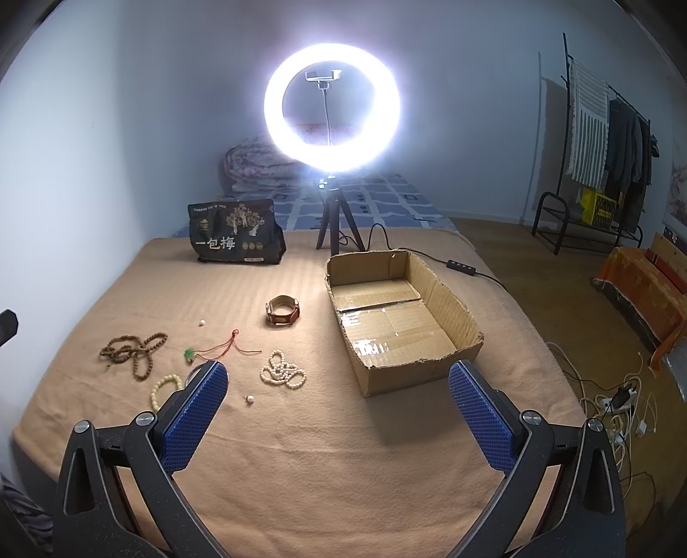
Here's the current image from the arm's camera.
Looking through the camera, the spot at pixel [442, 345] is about 365 millimeters away.
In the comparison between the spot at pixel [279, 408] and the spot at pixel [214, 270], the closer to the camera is the spot at pixel [279, 408].
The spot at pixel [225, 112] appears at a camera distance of 1125 millimeters.
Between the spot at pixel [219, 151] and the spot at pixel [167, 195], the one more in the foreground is the spot at pixel [167, 195].
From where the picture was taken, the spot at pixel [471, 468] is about 214 millimeters away.
